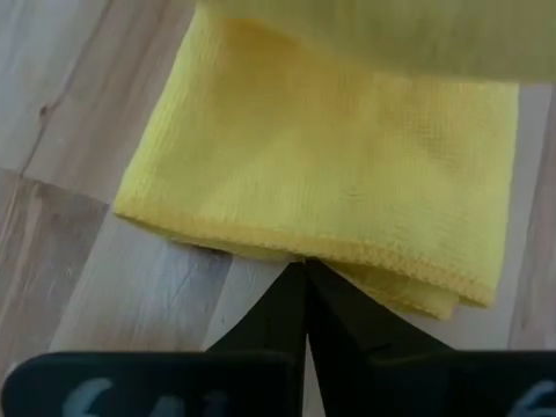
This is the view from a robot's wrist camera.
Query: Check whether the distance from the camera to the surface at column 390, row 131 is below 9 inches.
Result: Yes
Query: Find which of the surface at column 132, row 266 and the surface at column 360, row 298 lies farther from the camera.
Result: The surface at column 132, row 266
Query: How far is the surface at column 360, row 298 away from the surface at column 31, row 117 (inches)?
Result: 4.8 inches
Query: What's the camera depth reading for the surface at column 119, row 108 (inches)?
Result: 5.0 inches
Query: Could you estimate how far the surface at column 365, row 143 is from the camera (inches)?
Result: 4.5 inches
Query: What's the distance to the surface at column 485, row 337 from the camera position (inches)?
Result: 4.5 inches
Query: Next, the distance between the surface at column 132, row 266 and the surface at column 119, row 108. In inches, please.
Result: 2.2 inches
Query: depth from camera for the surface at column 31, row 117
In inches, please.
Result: 4.9 inches
